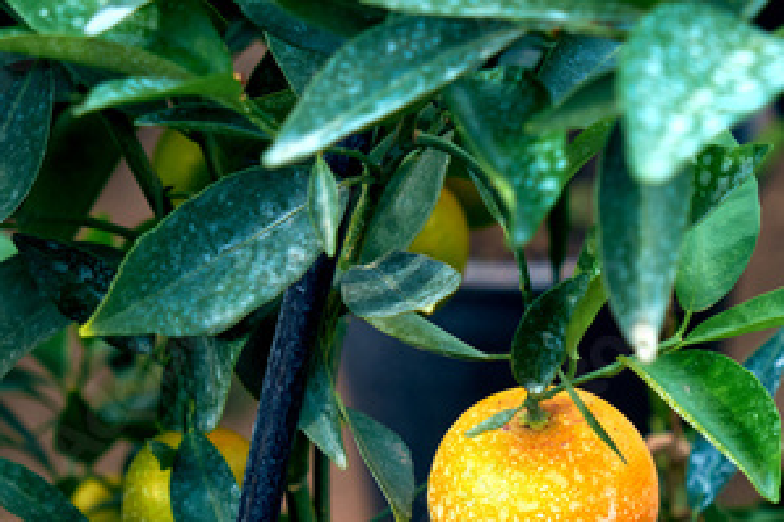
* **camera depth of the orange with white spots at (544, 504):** 458 mm.
